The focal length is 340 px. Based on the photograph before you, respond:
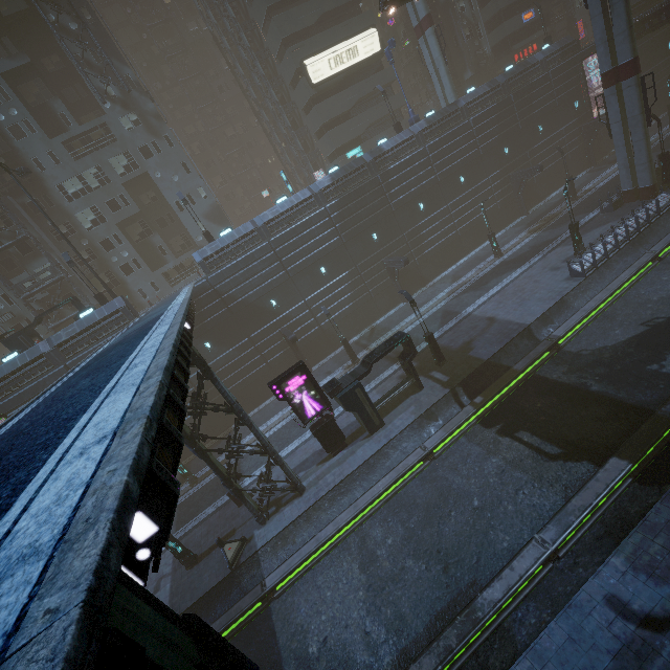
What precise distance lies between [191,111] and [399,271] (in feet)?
170

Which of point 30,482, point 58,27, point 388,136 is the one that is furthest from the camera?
point 388,136

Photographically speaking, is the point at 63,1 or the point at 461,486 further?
the point at 63,1

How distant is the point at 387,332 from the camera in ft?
99.9

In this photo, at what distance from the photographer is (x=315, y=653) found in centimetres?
1279

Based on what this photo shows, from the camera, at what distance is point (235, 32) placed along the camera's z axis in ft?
142

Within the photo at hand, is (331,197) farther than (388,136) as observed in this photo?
No

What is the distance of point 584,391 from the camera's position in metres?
16.5

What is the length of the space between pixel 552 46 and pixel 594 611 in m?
50.8

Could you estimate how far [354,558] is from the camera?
1520 centimetres

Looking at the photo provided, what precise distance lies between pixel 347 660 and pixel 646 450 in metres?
13.3

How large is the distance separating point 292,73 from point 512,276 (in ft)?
111

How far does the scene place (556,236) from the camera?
97.6 ft

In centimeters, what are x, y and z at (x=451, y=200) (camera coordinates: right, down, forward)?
(1218, -1404, 3497)

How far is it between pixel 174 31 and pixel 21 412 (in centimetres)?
7185

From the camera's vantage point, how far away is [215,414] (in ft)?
97.5

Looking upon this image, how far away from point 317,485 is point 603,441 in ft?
44.7

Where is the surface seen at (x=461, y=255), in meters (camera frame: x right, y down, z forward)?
(13.72, -8.60, 36.44)

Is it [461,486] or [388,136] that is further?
[388,136]

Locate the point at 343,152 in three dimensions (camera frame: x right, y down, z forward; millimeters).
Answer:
(1128, -23159, 42469)

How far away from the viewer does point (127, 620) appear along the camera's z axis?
9.85 feet

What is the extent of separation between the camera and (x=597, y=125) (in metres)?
37.6

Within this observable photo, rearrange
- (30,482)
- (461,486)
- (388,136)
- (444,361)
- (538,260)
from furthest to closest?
(388,136)
(538,260)
(444,361)
(461,486)
(30,482)
